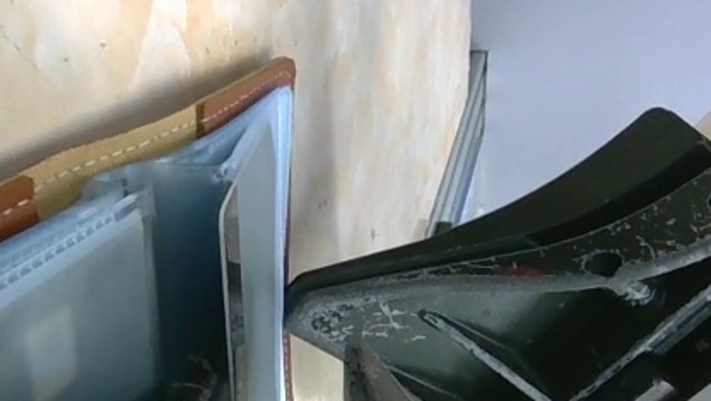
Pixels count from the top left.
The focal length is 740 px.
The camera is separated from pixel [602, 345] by 20.3 cm.
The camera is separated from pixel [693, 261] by 18.5 cm.
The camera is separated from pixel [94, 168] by 10.7 cm.
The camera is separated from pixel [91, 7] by 11.1 cm.
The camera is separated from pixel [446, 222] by 49.6 cm.
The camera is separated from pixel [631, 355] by 19.8 cm.
